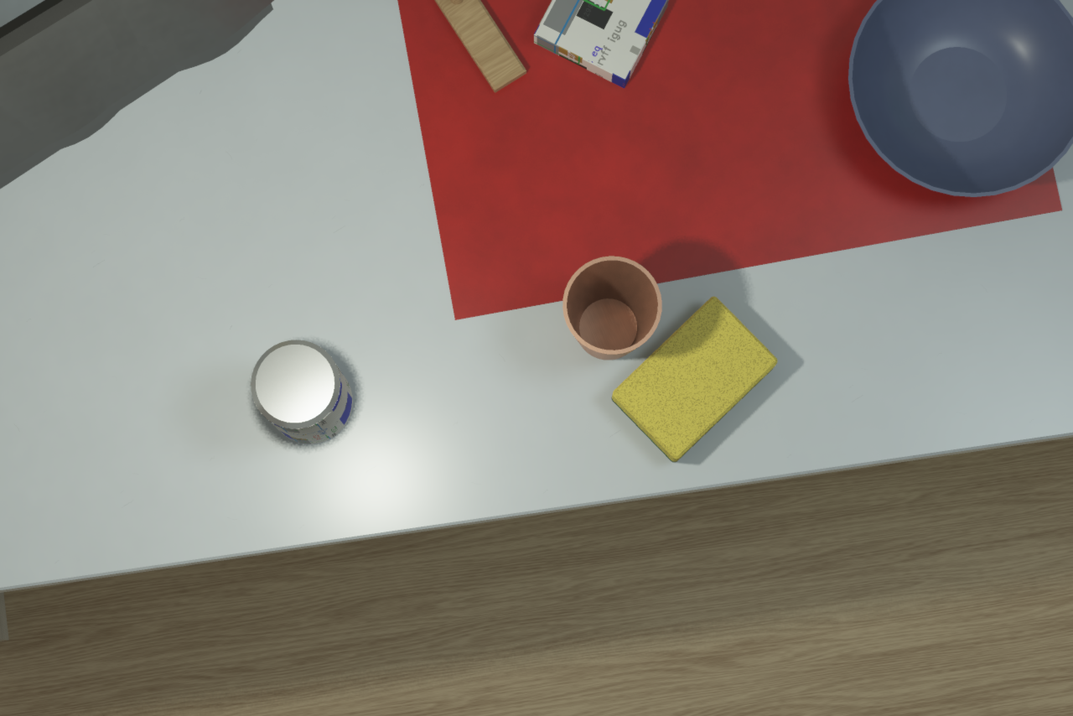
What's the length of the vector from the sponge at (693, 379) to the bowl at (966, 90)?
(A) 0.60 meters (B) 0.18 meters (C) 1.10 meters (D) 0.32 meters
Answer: (D) 0.32 meters
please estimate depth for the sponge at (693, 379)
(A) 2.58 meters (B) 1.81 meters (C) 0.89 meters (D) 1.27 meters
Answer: (B) 1.81 meters
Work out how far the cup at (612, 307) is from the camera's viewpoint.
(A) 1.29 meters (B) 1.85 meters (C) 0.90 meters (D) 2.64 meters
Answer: (B) 1.85 meters
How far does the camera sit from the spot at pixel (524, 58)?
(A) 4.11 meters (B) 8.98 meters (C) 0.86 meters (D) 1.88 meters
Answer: (D) 1.88 meters
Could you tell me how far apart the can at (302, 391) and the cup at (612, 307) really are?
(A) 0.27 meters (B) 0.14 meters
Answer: (A) 0.27 meters
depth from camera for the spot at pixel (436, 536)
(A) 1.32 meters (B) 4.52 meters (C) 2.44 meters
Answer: (C) 2.44 meters
